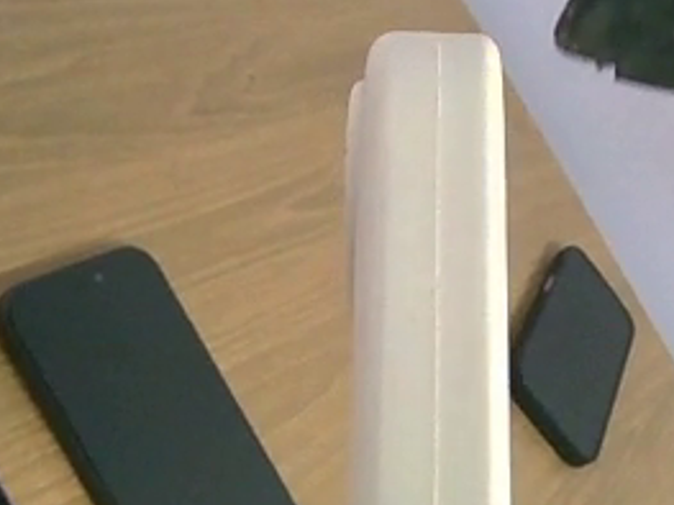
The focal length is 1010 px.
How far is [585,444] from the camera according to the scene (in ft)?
1.762

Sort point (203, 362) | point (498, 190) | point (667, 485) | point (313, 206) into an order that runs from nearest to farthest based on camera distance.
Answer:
point (498, 190)
point (203, 362)
point (313, 206)
point (667, 485)

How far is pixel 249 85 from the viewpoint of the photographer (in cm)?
49.7

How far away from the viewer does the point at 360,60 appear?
0.582 meters

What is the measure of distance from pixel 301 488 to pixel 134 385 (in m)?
0.085

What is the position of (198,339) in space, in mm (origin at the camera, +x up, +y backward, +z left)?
(-33, -385, 52)

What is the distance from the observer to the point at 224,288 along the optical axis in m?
0.422

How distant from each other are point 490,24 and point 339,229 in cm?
34.8

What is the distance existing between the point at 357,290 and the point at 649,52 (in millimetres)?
81

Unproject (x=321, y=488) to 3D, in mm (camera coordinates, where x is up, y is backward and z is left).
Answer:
(-96, -407, 6)

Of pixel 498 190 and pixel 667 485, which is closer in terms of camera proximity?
pixel 498 190

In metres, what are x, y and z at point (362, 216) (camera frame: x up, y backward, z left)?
(0.003, -0.080, -0.002)

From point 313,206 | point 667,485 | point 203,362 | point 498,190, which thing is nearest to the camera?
point 498,190

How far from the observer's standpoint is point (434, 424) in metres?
0.072

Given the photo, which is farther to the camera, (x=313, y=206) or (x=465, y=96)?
(x=313, y=206)

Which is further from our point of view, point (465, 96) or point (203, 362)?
point (203, 362)

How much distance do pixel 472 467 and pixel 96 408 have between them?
11.31 inches

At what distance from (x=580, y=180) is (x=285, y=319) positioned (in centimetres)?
39.8

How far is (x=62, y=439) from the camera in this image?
0.333 meters

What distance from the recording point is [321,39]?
1.844ft

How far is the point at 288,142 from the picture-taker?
497 mm

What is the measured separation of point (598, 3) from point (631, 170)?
0.644m

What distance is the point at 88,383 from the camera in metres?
0.343
